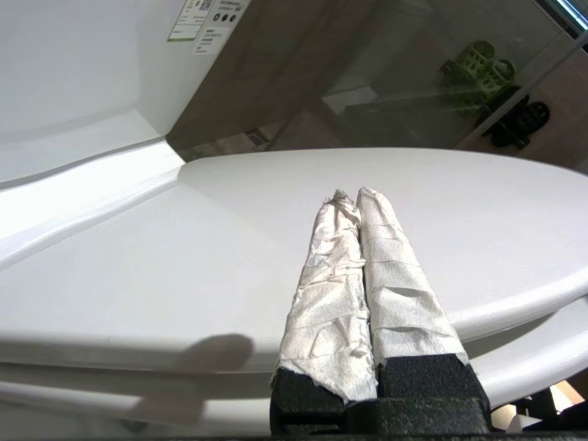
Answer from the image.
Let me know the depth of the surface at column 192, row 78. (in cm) 51.2
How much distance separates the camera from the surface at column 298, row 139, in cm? 134.1
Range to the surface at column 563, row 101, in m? 1.395
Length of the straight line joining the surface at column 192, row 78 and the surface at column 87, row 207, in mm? 201
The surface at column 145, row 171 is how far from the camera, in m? 0.552
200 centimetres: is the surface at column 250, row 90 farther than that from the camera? No.
